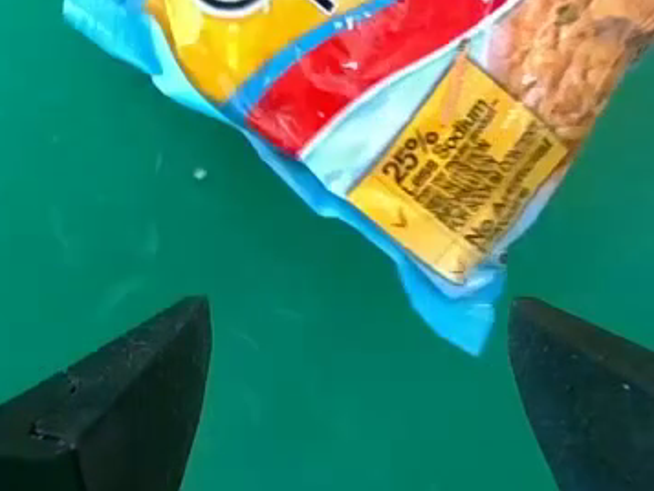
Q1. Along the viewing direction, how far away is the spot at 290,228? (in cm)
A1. 16.2

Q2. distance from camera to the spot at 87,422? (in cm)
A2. 6.2

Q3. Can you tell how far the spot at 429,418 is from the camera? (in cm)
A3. 17.6

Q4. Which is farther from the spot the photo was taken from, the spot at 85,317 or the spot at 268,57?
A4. spot at 85,317

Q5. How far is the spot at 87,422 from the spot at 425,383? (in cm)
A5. 12.6

